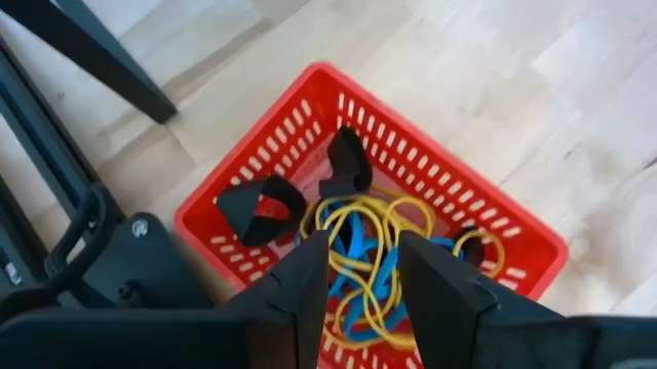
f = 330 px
the depth at the red basket @ (x=431, y=175)?
17.9 centimeters
The spot at (x=615, y=18) or the spot at (x=263, y=136), farther from camera?
The spot at (x=615, y=18)
Which sits in front relative to the camera, the spot at (x=156, y=212) or the spot at (x=104, y=330)?
The spot at (x=104, y=330)
